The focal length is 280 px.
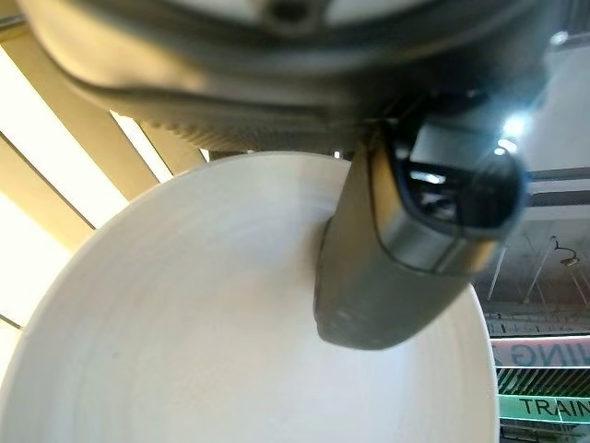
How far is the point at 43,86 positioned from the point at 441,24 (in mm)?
119

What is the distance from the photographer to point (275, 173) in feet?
0.252

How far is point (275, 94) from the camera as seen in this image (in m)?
0.065

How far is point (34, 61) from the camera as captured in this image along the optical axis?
0.087 metres

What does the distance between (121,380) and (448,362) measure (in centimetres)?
11.6

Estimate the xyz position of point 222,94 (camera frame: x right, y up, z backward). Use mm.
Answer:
(-20, 33, -67)

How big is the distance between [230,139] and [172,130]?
0.059 ft

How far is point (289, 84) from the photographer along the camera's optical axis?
6.2 cm

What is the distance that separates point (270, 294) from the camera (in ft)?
0.314

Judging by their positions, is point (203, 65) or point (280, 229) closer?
point (203, 65)

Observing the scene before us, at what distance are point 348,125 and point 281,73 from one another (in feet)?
0.063

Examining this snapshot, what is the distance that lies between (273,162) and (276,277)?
0.038 metres

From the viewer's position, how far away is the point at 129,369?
73mm

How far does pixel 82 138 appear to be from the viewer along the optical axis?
10.6cm

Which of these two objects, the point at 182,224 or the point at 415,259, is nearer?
the point at 415,259

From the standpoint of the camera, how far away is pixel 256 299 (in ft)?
0.313

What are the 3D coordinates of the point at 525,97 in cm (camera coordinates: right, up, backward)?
(5.1, 3.2, -6.6)

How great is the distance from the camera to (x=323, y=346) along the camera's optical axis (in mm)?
103

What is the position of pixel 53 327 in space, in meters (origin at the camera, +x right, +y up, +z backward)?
(-0.054, -0.020, -0.060)

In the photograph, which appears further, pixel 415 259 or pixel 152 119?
pixel 152 119

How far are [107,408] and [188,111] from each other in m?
0.075
